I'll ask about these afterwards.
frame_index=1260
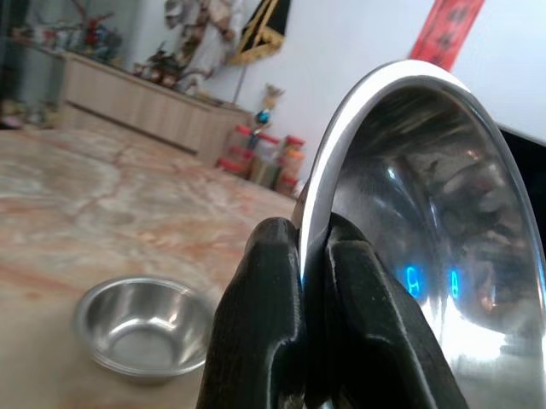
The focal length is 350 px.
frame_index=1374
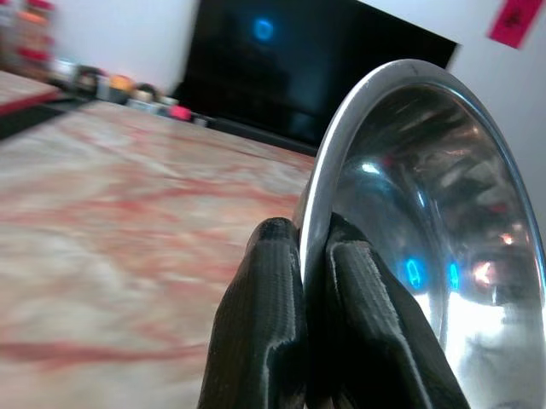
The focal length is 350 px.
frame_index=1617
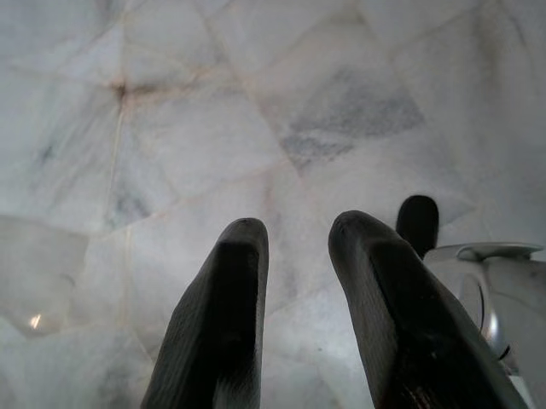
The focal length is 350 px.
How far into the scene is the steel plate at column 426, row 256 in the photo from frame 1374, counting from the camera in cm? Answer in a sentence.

The image puts the steel plate at column 426, row 256 in the photo from frame 1374 at a depth of 18 cm.

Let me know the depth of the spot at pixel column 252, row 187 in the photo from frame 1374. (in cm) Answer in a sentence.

The image puts the spot at pixel column 252, row 187 in the photo from frame 1374 at a depth of 65 cm.

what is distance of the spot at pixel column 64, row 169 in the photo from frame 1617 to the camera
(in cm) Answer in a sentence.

From where the picture was taken, the spot at pixel column 64, row 169 in the photo from frame 1617 is about 76 cm away.

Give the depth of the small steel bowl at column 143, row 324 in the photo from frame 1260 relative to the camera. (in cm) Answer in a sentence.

Seen from the camera, the small steel bowl at column 143, row 324 in the photo from frame 1260 lies at a depth of 32 cm.

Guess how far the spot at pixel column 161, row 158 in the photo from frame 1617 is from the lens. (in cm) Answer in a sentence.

The camera is separated from the spot at pixel column 161, row 158 in the photo from frame 1617 by 71 cm.

